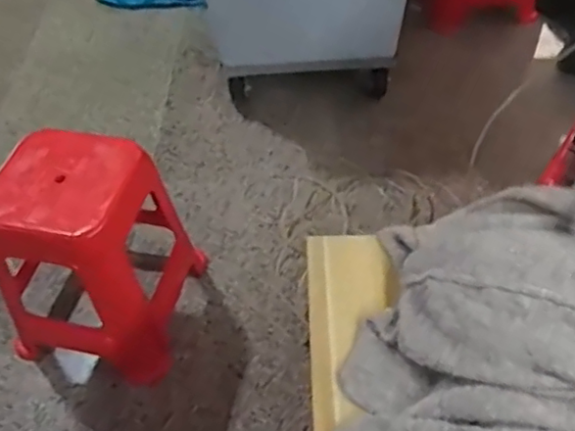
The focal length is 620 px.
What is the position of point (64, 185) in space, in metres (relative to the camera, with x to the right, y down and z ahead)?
(-0.477, -0.064, 1.310)

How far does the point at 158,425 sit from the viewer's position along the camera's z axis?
4.767 feet

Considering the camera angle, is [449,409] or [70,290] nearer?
[449,409]

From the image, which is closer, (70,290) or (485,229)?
(485,229)

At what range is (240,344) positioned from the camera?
1.609 meters

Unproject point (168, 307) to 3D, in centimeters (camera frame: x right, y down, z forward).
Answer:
(-29.7, 22.9, 154.4)

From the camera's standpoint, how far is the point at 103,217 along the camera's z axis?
1313 millimetres

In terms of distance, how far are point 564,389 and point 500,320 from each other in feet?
0.330

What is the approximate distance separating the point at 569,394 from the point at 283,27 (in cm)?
148.4

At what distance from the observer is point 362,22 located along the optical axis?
1.879m

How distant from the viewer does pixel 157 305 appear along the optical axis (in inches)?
58.08

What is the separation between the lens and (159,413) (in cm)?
147.5

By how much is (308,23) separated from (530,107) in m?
0.862

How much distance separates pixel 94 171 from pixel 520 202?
88.9cm

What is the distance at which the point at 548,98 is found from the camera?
7.098 ft

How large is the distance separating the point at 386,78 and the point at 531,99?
511 millimetres

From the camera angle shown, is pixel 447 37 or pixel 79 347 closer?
pixel 79 347

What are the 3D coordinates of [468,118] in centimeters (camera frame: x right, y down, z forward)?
(68.3, -36.8, 235.5)

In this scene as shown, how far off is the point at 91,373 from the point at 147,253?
1.156 ft

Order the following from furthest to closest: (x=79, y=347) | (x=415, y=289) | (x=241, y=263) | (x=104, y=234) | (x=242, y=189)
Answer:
(x=242, y=189)
(x=241, y=263)
(x=79, y=347)
(x=104, y=234)
(x=415, y=289)

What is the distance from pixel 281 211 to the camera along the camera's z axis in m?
1.891

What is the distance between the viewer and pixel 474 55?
2315 mm

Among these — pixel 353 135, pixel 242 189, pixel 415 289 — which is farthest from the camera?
pixel 353 135
